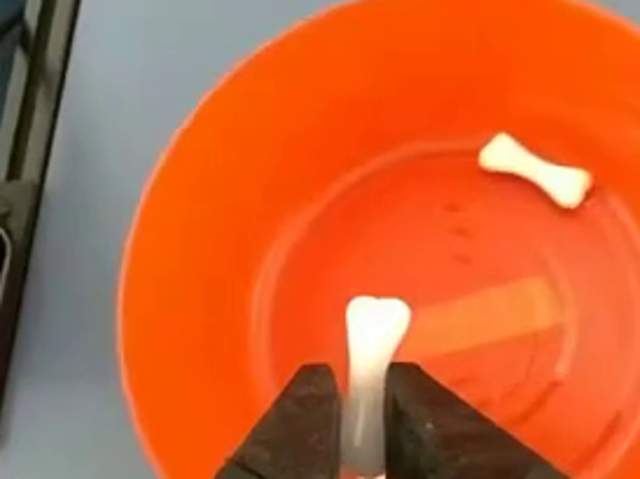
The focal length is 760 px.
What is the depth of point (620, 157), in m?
0.155
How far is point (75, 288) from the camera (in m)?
0.217
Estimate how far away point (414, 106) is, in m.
0.174
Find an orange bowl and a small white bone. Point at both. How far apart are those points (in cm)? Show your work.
Orange bowl: pixel (599, 325), depth ≈ 16.1 cm
Small white bone: pixel (505, 157), depth ≈ 17.1 cm
Difference in the image plane ≈ 4.1 cm
Depth difference = 17.1 - 16.1 = 1.0 cm
Distance = √(difference in the image plane² + depth difference²) = √(4.1² + 1.0²) = 4.2 cm
